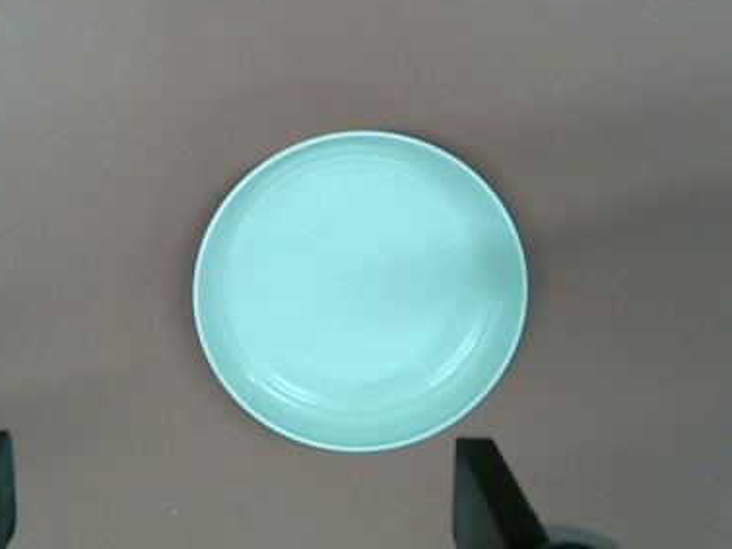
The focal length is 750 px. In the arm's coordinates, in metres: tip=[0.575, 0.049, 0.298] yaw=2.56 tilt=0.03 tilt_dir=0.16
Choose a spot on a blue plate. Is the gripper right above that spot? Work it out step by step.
Blue plate: at (360, 272)
Going straight down, the gripper lands at: (278, 212)
Error right in the image ~ 0.051 m
Error up in the image ~ -0.039 m
Image right, in the arm's axes = (cos(yaw), sin(yaw)) = (cos(2.56), sin(2.56)) = (-0.836, 0.549)
Image up, in the arm's axes = (-sin(yaw), cos(yaw)) = (-0.549, -0.836)
Move = error right * image right + error up * image up = 0.051 * (-0.836, 0.549) + (-0.039) * (-0.549, -0.836) = (-0.021, 0.061) m
New position = tip + move = (0.575, 0.049) + (-0.021, 0.061) = (0.554, 0.110) m
Distance to move = sqrt((-0.021)**2 + 0.061**2) = 0.065 m
Lined up (within 0.02 m)? 0.065 >= 0.02, so no
